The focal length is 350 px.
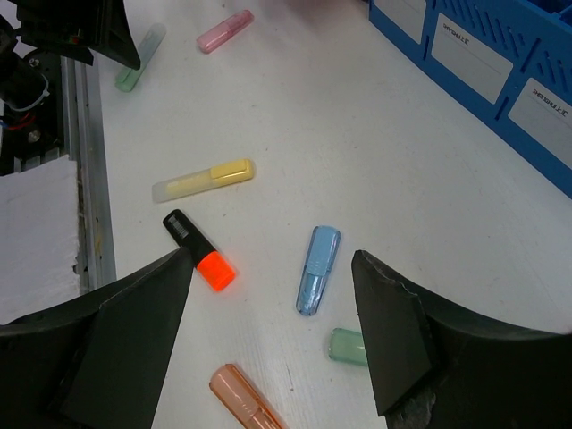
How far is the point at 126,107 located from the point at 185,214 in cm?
20.0

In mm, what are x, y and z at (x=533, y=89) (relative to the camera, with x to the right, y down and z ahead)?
(199, -105, 279)

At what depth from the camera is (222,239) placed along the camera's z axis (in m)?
0.369

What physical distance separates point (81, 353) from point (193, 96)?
1.420ft

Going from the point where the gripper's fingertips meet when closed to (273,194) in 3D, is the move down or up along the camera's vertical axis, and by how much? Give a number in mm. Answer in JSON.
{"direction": "up", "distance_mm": 44}

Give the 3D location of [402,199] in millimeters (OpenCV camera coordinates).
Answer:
(114, -20, 343)

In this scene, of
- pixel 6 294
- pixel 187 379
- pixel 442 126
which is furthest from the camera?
pixel 6 294

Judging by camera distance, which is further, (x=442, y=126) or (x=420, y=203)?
(x=442, y=126)

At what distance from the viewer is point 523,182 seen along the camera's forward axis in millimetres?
325

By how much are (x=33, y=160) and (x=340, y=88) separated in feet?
1.391

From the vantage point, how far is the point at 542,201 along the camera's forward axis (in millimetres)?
314

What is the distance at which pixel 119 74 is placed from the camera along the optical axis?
18.85 inches

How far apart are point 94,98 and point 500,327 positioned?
581 mm

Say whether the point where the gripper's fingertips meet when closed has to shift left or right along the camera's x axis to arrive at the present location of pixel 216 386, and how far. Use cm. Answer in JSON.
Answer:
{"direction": "left", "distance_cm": 5.4}

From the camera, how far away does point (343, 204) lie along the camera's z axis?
0.355 metres

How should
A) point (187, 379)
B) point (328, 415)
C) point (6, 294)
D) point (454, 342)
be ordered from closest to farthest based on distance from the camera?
point (454, 342)
point (328, 415)
point (187, 379)
point (6, 294)

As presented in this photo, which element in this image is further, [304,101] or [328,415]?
[304,101]

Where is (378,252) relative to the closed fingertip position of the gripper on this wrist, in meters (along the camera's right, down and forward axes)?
(0.093, 0.014, 0.180)

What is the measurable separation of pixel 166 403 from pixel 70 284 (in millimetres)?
175

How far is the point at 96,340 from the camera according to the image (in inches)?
3.05

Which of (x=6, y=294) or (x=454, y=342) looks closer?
(x=454, y=342)

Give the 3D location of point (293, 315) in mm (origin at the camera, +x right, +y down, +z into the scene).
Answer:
(7, 88, 324)

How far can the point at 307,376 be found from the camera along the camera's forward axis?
302mm

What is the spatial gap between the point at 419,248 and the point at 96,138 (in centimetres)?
43.7

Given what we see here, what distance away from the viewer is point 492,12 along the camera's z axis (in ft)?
0.892

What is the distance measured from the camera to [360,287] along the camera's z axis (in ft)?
0.459

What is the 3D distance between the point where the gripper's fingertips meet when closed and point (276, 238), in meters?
0.207
